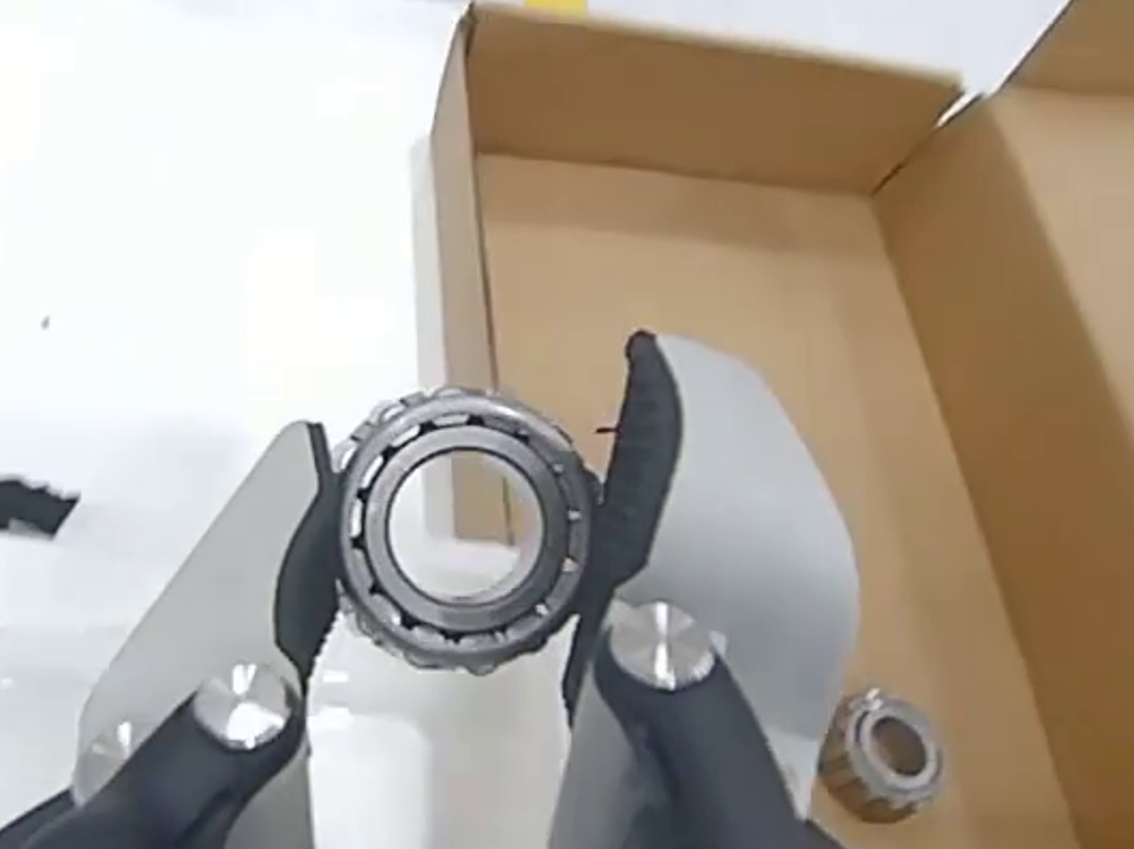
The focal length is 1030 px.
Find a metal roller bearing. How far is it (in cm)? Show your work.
Location: (523, 612)
Edge pixels: (467, 392), (467, 670)
Span in the image = 670 - 392 = 278 px
Real span ≈ 3.4 cm
Distance from the camera = focal length * real span / span in the image = 1030 * 3.4 / 278 = 12.6 cm
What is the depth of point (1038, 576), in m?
0.350
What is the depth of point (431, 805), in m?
0.293
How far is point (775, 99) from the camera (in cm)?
40.6
